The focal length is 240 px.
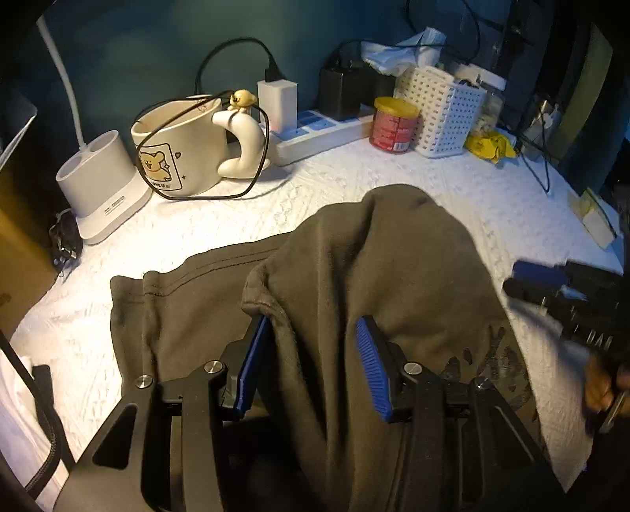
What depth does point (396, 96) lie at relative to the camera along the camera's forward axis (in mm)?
260

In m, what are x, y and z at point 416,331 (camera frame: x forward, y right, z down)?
(0.117, 0.055, 0.038)

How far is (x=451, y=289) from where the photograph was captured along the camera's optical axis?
121mm

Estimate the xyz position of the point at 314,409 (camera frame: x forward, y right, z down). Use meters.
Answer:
(0.100, 0.000, 0.071)

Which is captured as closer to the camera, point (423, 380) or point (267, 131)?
point (423, 380)

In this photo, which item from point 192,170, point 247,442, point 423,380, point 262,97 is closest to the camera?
point 423,380

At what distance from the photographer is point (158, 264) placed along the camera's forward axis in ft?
0.553

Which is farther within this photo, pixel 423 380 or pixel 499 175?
pixel 499 175

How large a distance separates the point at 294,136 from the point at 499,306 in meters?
0.248

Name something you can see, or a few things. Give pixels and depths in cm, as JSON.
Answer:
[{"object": "mug", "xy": [181, 149], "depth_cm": 17.2}, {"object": "dark garment", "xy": [374, 275], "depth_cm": 12.9}, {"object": "white quilt", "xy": [236, 212], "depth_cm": 20.4}]

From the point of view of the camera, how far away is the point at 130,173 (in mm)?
210

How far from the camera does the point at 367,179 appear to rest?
239 millimetres

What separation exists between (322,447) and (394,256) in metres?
0.110

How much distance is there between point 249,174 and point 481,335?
22.9cm

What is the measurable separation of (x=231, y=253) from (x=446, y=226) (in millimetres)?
144

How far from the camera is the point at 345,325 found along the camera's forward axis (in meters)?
0.121

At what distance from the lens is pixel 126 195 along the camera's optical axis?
0.647 ft

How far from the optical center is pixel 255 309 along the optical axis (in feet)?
0.384
